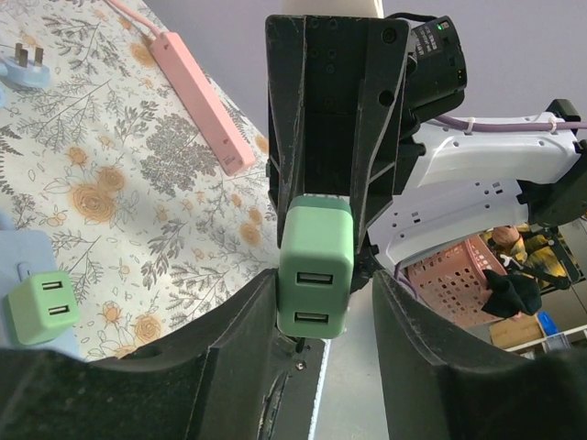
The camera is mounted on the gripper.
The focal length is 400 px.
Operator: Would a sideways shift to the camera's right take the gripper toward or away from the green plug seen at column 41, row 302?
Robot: away from
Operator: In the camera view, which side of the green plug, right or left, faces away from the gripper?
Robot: left
